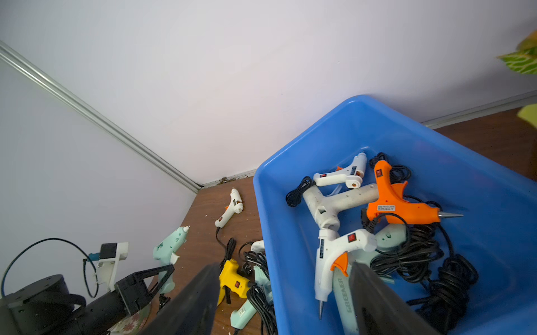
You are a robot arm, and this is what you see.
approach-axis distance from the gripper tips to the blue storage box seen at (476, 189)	12.9 centimeters
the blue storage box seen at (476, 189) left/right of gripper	right
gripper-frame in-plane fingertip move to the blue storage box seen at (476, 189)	right: 23.6 centimeters, then down: 3.3 centimeters
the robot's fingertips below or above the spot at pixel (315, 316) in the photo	above
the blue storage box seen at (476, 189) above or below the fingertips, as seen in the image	above
